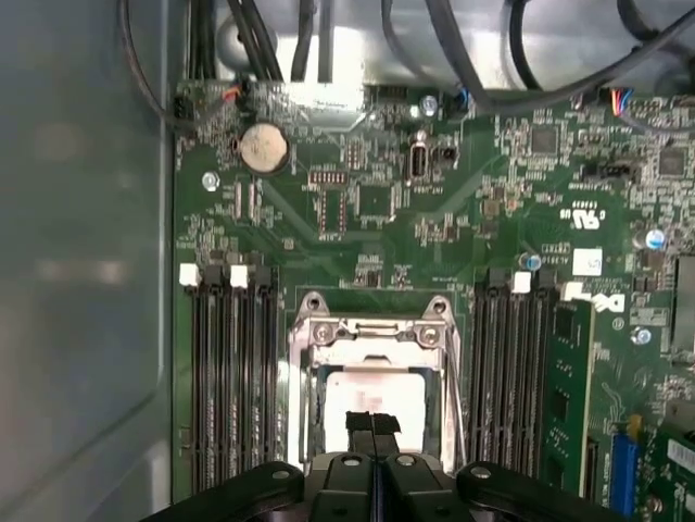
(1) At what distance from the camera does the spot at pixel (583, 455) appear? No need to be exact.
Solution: It's 0.16 metres away.
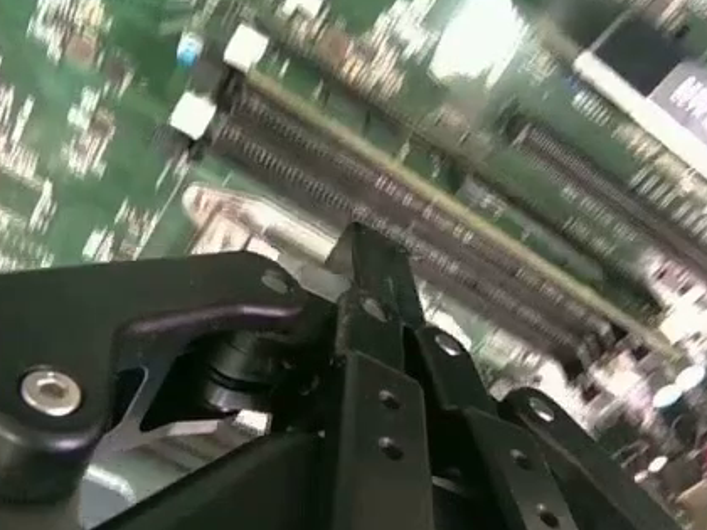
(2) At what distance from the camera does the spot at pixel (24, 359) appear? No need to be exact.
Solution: It's 0.07 metres away.
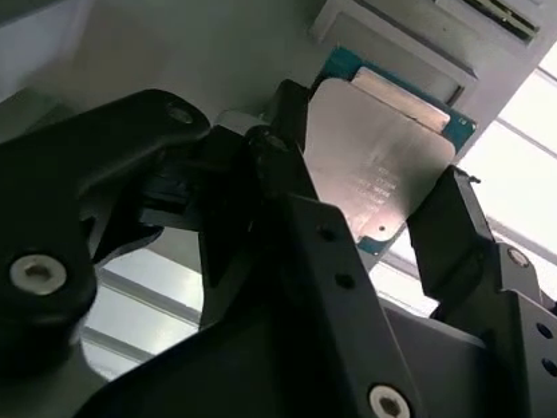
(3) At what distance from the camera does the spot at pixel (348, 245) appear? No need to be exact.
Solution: It's 0.09 metres away.
